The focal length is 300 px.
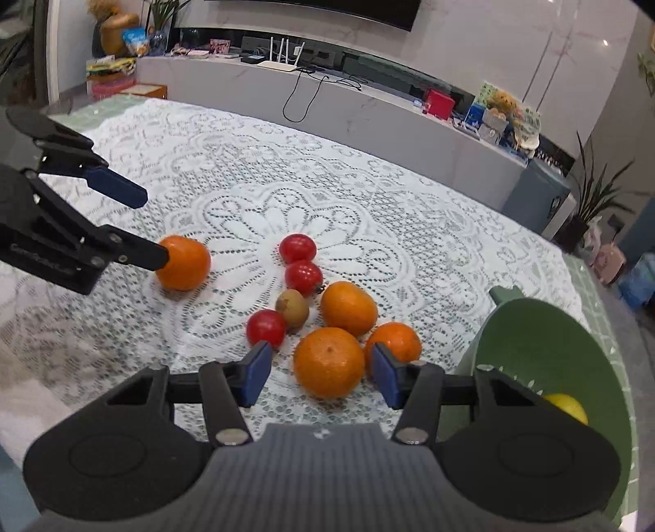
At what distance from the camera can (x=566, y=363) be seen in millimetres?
205

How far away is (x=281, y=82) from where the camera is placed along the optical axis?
133.8 centimetres

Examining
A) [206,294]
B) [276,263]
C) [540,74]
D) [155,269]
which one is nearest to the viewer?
[155,269]

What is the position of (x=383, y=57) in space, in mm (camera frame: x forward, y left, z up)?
(1328, -332, 1177)

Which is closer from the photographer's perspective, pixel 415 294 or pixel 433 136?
pixel 415 294

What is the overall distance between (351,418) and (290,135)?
444 mm

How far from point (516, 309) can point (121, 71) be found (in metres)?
2.239

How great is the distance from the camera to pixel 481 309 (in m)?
0.298

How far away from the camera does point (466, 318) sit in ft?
0.933

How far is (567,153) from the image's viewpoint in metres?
1.290

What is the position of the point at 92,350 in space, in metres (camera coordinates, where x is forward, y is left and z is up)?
(0.176, 0.170, -0.055)

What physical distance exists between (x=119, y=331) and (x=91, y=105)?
62.6 centimetres

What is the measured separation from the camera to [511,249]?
40.8 centimetres

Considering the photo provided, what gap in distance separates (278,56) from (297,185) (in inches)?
60.03

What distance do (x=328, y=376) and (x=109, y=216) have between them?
10.81 inches

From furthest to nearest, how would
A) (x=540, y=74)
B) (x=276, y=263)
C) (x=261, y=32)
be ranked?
(x=261, y=32) > (x=540, y=74) > (x=276, y=263)

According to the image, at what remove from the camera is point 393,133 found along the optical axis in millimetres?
1374

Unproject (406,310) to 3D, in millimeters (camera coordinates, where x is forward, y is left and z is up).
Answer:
(273, -77, -32)

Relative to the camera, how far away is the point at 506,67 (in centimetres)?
112.7

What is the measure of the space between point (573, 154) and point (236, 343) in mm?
2050

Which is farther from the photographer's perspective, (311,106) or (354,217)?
(311,106)

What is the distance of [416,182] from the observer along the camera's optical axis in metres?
0.466

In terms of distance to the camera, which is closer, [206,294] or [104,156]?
[206,294]
